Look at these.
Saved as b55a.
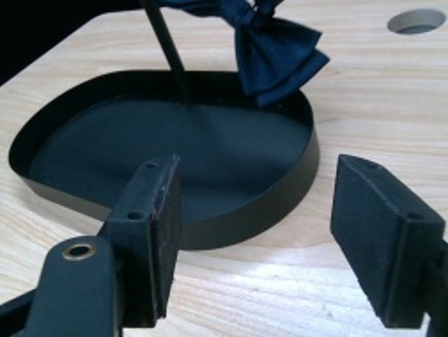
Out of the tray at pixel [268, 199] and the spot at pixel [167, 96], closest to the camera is the tray at pixel [268, 199].
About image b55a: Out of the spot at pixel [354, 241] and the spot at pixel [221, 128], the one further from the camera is the spot at pixel [221, 128].
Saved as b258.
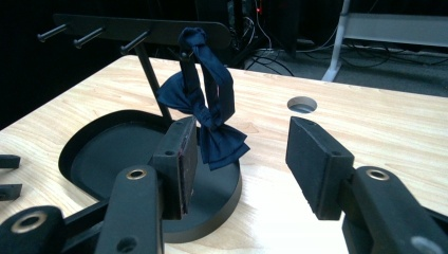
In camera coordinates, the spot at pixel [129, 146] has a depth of 15.0 inches.
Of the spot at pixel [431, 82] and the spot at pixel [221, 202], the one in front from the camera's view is the spot at pixel [221, 202].
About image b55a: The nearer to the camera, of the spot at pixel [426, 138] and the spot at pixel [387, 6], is the spot at pixel [426, 138].
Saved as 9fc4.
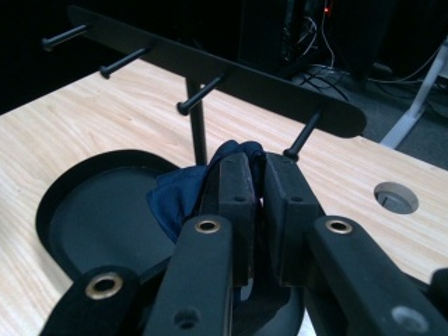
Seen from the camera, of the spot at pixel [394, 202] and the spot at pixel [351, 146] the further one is the spot at pixel [351, 146].
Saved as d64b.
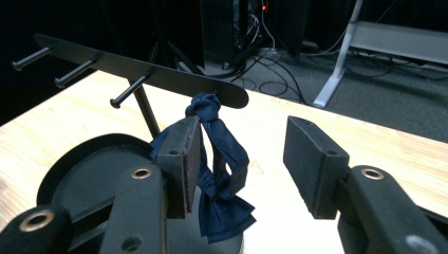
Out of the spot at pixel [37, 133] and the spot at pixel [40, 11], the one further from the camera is the spot at pixel [40, 11].
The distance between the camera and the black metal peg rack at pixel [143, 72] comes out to 7.8 inches.
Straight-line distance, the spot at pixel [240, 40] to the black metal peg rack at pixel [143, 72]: 64.5 inches.
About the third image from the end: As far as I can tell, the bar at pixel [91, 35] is 9.8 inches from the camera.
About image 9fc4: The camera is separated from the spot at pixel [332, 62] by 70.6 inches.
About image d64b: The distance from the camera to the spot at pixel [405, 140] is 13.9 inches.
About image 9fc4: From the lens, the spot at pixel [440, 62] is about 49.4 inches away.
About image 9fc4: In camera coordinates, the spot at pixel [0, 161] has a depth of 16.4 inches.
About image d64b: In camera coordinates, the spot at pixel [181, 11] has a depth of 59.4 inches.
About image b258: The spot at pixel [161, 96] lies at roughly 9.9 inches from the camera.
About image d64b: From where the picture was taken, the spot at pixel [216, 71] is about 68.3 inches away.
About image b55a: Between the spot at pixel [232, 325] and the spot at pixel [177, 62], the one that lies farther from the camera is the spot at pixel [177, 62].
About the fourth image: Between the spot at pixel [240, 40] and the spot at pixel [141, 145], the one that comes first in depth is the spot at pixel [141, 145].
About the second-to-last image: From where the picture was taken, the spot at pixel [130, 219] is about 13.3 inches away.
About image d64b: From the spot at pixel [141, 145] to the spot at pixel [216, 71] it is 56.7 inches.
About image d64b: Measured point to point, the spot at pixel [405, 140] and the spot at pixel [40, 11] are 44.9 inches apart.
